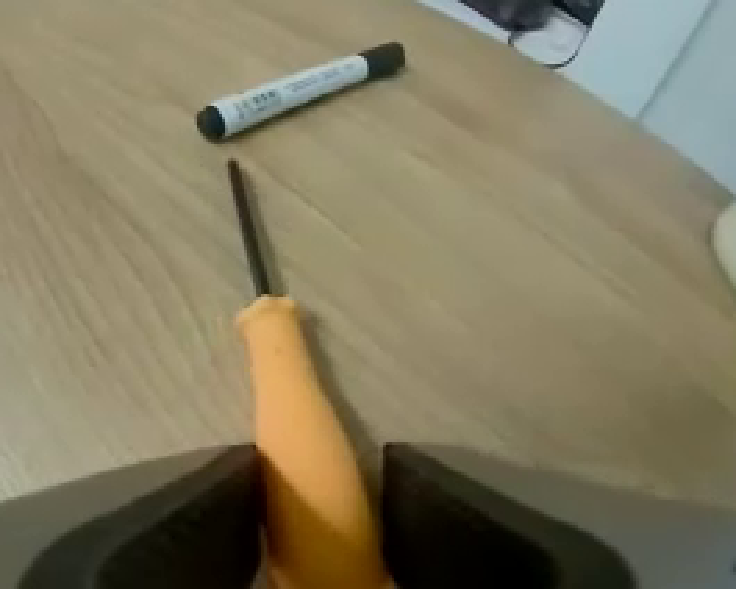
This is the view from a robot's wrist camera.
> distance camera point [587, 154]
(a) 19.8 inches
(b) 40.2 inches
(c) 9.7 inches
c
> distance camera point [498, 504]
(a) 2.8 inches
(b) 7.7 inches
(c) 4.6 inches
a
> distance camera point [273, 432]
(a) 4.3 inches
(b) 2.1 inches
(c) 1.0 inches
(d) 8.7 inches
a
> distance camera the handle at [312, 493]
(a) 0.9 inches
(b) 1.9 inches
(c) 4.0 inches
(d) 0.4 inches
c
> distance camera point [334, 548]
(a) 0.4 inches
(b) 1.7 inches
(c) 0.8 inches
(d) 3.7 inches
d
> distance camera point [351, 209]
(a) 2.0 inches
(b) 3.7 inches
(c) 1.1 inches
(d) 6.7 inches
d
